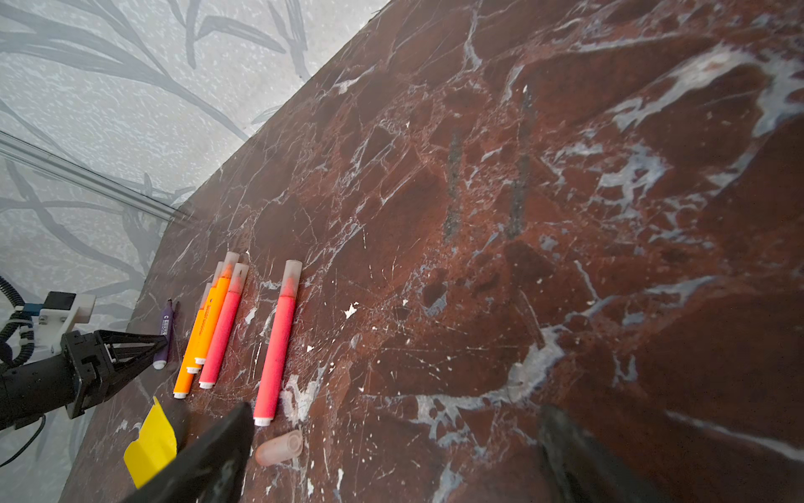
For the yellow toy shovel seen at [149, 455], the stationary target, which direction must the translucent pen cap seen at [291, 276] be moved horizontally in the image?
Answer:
left
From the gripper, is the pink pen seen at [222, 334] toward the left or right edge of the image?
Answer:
left
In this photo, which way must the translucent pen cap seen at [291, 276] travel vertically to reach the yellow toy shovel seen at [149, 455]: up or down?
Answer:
down
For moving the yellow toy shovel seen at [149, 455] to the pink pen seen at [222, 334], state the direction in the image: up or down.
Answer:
up
